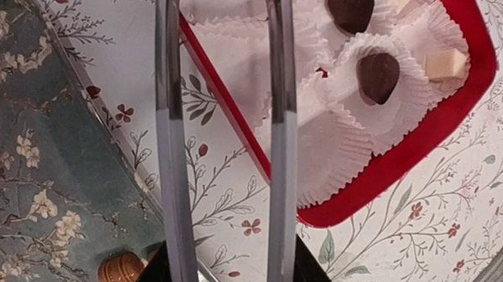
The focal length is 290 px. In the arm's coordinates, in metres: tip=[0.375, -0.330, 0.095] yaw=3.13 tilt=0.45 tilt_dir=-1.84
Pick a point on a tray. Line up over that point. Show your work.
Tray: pixel (385, 168)
Where the gripper would land: (216, 178)
Gap right in the picture ≈ 0.096 m
Gap up in the picture ≈ 0.010 m
Picture right, in the arm's axes = (cos(yaw), sin(yaw)) = (cos(3.13), sin(3.13)) = (-1.000, 0.012)
Picture up, in the arm's axes = (-sin(yaw), cos(yaw)) = (-0.012, -1.000)
Move = gap right × picture right + gap up × picture up = 0.096 × (-1.000, 0.012) + 0.010 × (-0.012, -1.000) = (-0.096, -0.009) m
Goal = tip + move = (0.375, -0.330) + (-0.096, -0.009) = (0.279, -0.339) m
Distance to move = √((-0.096)² + (-0.009)²) = 0.096 m
Lined up before the move (within 0.02 m)? 0.096 ≥ 0.02, so no
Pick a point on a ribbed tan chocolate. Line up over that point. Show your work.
Ribbed tan chocolate: pixel (121, 271)
Where the gripper would land: (216, 178)
Gap right in the picture ≈ -0.065 m
Gap up in the picture ≈ -0.060 m
Picture right, in the arm's axes = (cos(yaw), sin(yaw)) = (cos(3.13), sin(3.13)) = (-1.000, 0.012)
Picture up, in the arm's axes = (-sin(yaw), cos(yaw)) = (-0.012, -1.000)
Move = gap right × picture right + gap up × picture up = -0.065 × (-1.000, 0.012) + (-0.060) × (-0.012, -1.000) = (0.066, 0.059) m
Goal = tip + move = (0.375, -0.330) + (0.066, 0.059) = (0.441, -0.271) m
Distance to move = √(0.066² + 0.059²) = 0.089 m
Lined up before the move (within 0.02 m)? 0.089 ≥ 0.02, so no
